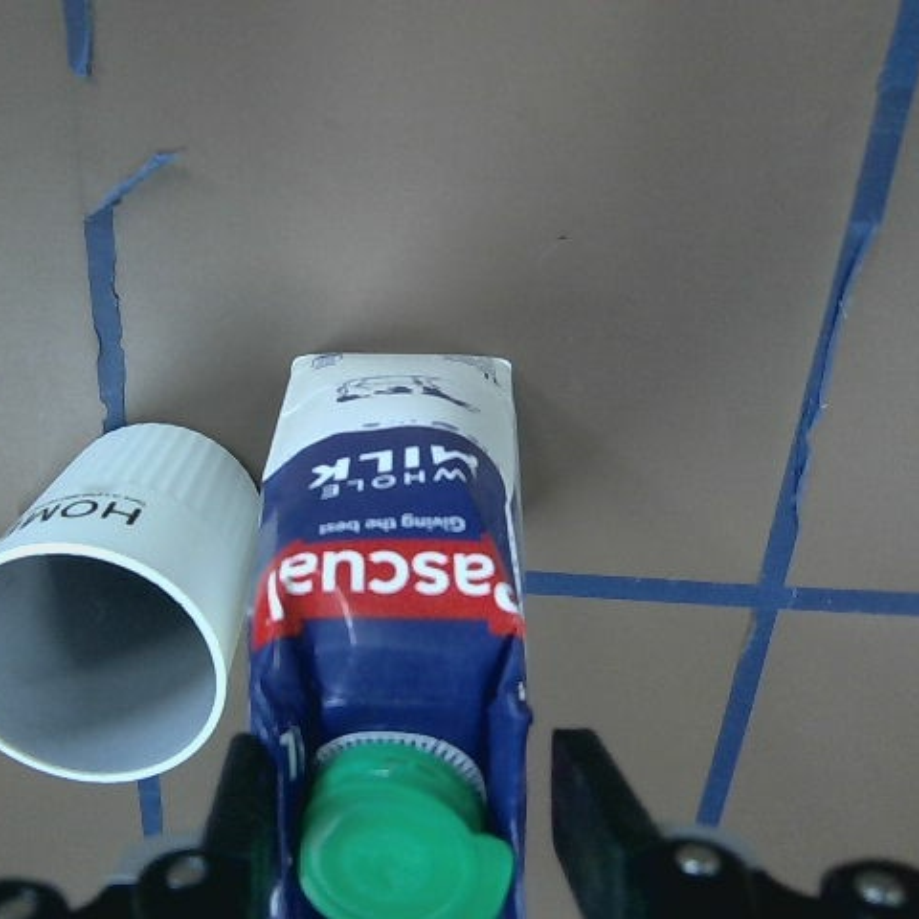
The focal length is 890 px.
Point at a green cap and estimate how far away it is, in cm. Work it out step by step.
Location: (395, 847)
Opposite edges: (303, 830), (481, 830)
Span in pixels = 481 - 303 = 178 px
Real span ≈ 2.8 cm
Depth = focal length · real span / span in pixels = 890 · 2.8 / 178 = 14.0 cm
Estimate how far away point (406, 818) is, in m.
0.13
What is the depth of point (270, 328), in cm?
30.3
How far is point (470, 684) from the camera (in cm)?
14.3
